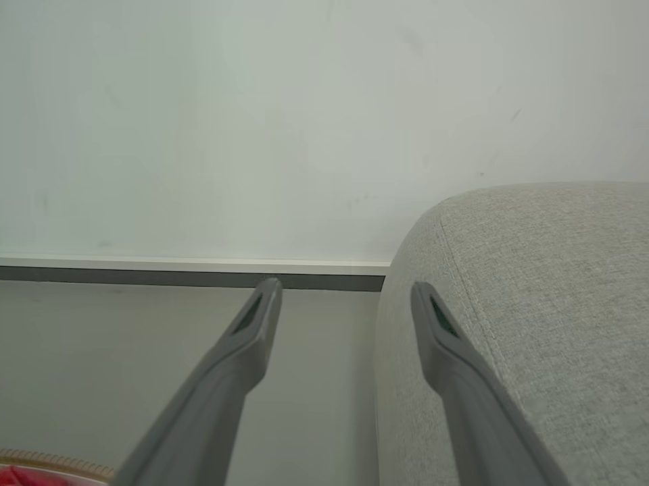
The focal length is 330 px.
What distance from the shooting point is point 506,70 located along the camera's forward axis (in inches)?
17.20

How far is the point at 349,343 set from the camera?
1.832ft

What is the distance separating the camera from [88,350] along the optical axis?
1.837 feet

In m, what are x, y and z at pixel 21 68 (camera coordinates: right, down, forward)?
(-0.438, -0.253, 0.503)

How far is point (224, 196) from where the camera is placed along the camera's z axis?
58.7 cm

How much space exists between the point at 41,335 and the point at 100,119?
1.274ft

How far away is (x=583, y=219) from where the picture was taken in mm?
206

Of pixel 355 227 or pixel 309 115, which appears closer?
pixel 309 115

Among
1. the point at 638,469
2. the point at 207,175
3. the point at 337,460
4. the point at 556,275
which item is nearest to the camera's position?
the point at 638,469

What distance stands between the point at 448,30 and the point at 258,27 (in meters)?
0.24

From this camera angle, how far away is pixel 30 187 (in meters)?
0.61

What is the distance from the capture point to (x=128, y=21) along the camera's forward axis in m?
0.46

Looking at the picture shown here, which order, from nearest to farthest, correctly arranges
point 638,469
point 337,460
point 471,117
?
point 638,469, point 337,460, point 471,117

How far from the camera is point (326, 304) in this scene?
637mm

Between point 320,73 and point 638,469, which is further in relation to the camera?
point 320,73

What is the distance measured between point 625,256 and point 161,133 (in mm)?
586

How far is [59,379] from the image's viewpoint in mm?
514

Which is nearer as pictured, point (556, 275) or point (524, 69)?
point (556, 275)

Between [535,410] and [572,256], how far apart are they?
100 mm

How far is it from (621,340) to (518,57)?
0.43 metres

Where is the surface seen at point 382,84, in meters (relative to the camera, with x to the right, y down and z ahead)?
(0.080, -0.220, 0.465)

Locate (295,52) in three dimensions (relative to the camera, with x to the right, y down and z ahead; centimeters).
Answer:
(-3.7, -25.2, 45.7)

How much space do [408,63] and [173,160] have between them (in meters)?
0.39
